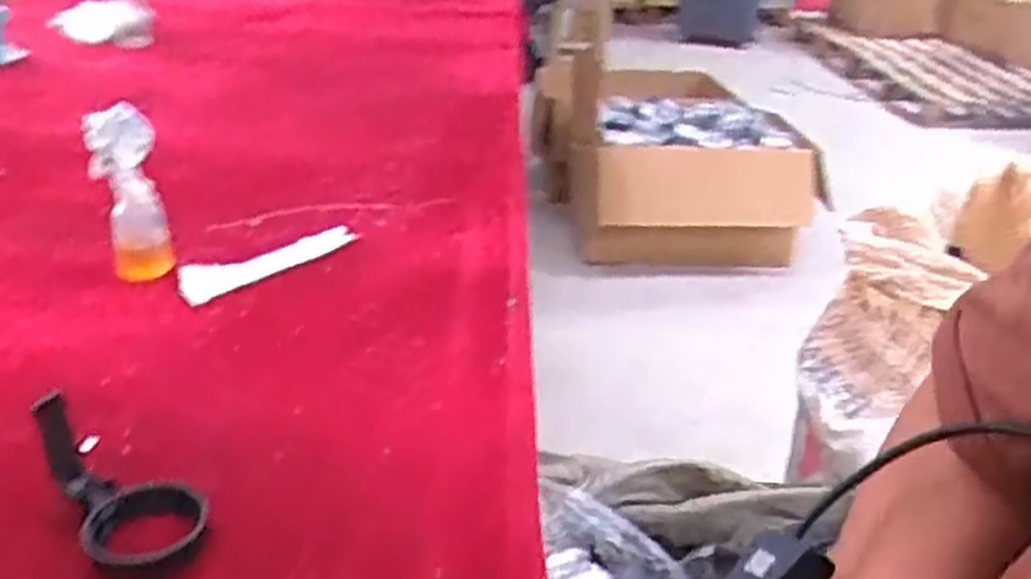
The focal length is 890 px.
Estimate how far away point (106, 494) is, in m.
0.524
